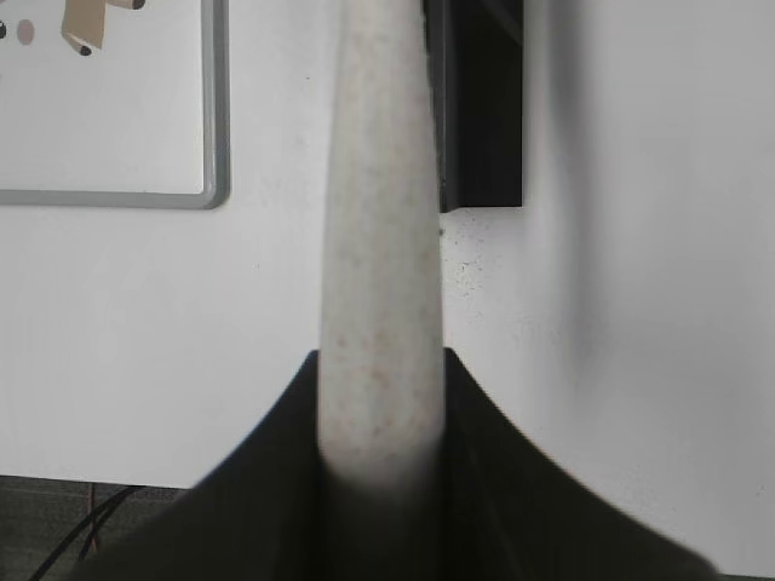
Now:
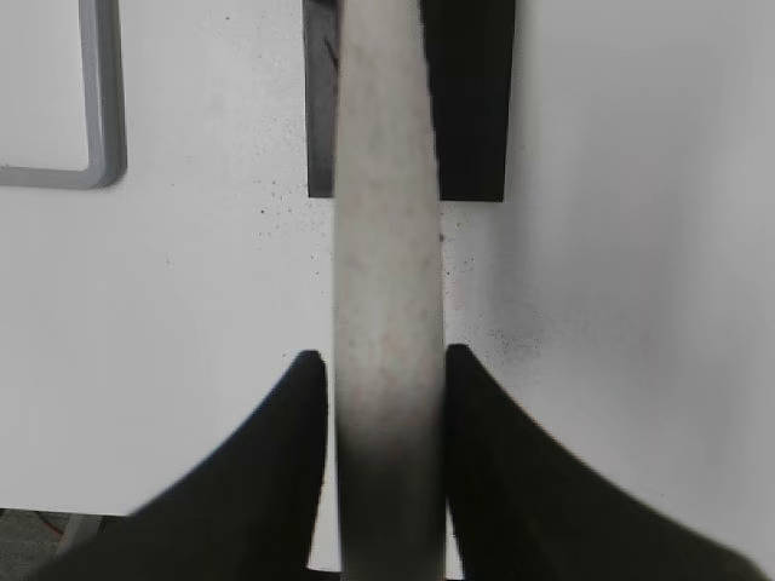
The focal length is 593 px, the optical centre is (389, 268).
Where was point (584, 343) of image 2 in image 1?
[599, 327]
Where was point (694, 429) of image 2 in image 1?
[705, 405]
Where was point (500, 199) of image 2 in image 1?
[519, 204]
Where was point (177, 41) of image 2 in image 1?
[271, 97]
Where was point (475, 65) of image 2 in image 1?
[494, 102]
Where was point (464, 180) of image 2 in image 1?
[489, 191]
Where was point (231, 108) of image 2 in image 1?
[309, 144]
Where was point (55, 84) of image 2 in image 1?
[182, 131]
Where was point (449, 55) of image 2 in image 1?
[474, 95]
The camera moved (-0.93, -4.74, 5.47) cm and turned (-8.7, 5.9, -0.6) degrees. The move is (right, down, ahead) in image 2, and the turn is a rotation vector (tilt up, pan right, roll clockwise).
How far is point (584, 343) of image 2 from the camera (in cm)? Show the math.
Same point in image 1: (599, 327)
Lens distortion: small
Without the rotation = (599, 327) rotated by (8.7, -5.9, 0.6) degrees = (532, 238)
Shift in y = 238 - 343 = -105 px
Pixels from centre = 238 - 268 = -30 px
Depth = (focal length · move down - pixels from centre · move ahead) / shift = (593 · (-4.74) - (-30) · 5.47) / (-105) = (-2810.82 - (-164.1)) / (-105) = -2646.72 / (-105) = 25.2 cm
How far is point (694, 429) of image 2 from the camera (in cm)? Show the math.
Same point in image 1: (705, 405)
Lens distortion: small
Without the rotation = (705, 405) rotated by (8.7, -5.9, 0.6) degrees = (623, 311)
Shift in y = 311 - 429 = -118 px
Pixels from centre = 311 - 268 = 43 px
Depth = (focal length · move down - pixels from centre · move ahead) / shift = (593 · (-4.74) - 43 · 5.47) / (-118) = (-2810.82 - 235.21) / (-118) = -3046.03 / (-118) = 25.8 cm
